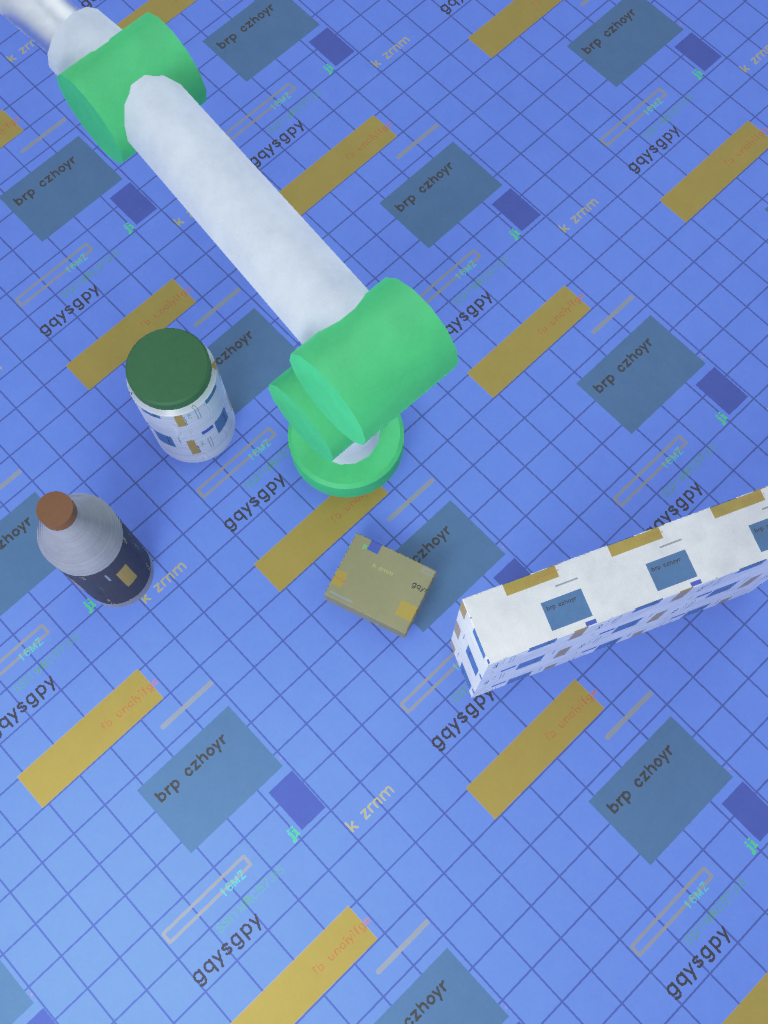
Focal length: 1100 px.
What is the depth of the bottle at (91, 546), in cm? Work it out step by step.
True size ≈ 6.7 cm
Edges: (64, 574), (119, 519)
Size in the image = √((119 - 64)² + (574 - 519)²) = 78 px
Depth = focal length × true size / size in the image = 1100 × 6.7 / 78 = 94.5 cm
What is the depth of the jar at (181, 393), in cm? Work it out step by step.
True size ≈ 8.0 cm
Edges: (144, 416), (218, 373)
Size in the image = √((218 - 144)² + (416 - 373)²) = 86 px
Depth = focal length × true size / size in the image = 1100 × 8.0 / 86 = 102.3 cm
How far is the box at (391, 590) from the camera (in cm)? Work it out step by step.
True size ≈ 8.8 cm
Edges: (340, 565), (421, 605)
Size in the image = √((421 - 340)² + (605 - 565)²) = 90 px
Depth = focal length × true size / size in the image = 1100 × 8.8 / 90 = 107.6 cm
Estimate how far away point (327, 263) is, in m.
0.862
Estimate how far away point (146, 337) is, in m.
1.011
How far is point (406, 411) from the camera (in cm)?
115.1
